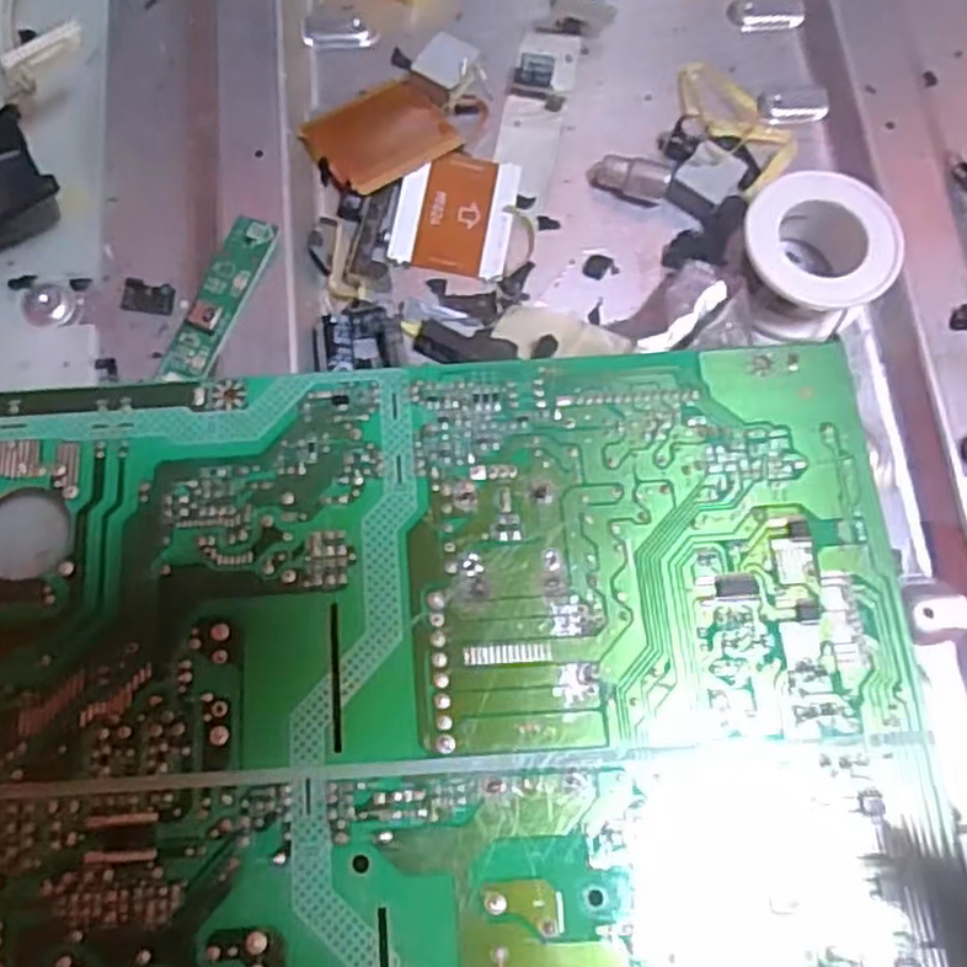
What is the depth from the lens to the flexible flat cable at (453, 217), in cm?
25.9
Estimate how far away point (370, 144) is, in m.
0.262
